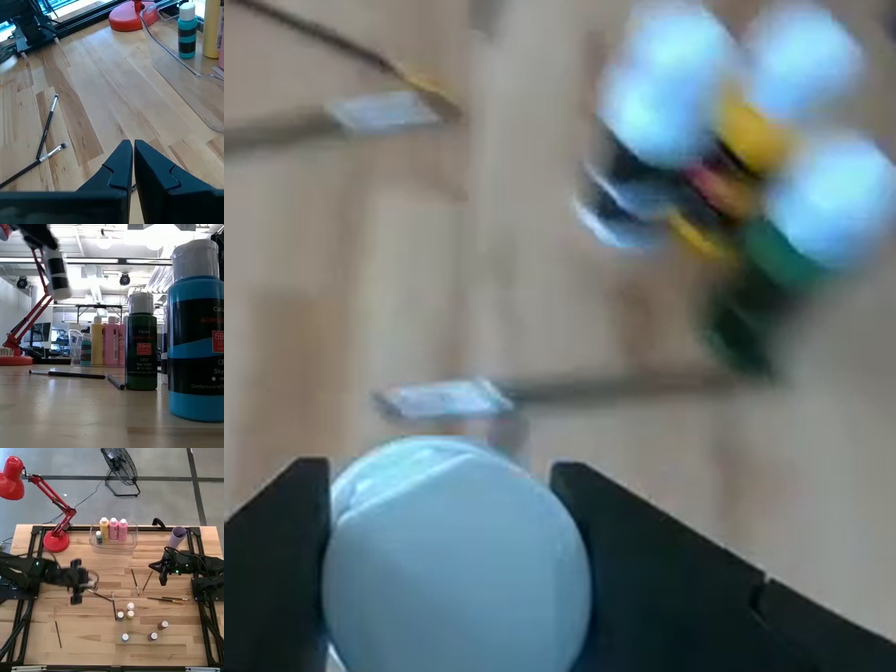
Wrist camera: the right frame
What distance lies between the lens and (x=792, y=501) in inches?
13.05

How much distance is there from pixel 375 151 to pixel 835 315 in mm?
196

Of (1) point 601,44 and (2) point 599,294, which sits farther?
(1) point 601,44

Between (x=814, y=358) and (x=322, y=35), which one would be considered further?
(x=322, y=35)

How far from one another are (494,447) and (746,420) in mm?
94

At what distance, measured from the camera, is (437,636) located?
8.3cm

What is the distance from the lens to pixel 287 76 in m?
0.385

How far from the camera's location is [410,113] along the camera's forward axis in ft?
1.256

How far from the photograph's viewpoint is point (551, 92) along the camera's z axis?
396 millimetres

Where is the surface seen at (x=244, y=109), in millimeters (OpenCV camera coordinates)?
(-141, -103, 374)

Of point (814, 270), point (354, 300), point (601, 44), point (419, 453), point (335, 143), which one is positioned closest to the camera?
point (419, 453)

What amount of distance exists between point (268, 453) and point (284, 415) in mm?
16

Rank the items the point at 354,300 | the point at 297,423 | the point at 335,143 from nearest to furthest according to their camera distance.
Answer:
the point at 297,423 → the point at 354,300 → the point at 335,143

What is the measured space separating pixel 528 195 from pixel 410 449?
28.6 centimetres

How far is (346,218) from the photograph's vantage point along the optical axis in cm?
35.7

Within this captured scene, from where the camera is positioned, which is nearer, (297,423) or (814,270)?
(814,270)

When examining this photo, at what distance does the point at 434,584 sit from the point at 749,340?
0.857ft

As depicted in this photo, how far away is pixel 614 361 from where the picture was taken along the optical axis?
0.346 metres

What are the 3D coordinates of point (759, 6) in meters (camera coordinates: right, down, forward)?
(0.087, -0.149, 0.429)

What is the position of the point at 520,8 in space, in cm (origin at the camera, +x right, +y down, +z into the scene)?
(-2.0, -15.2, 41.5)

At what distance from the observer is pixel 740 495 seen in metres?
0.329

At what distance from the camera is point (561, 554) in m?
0.088
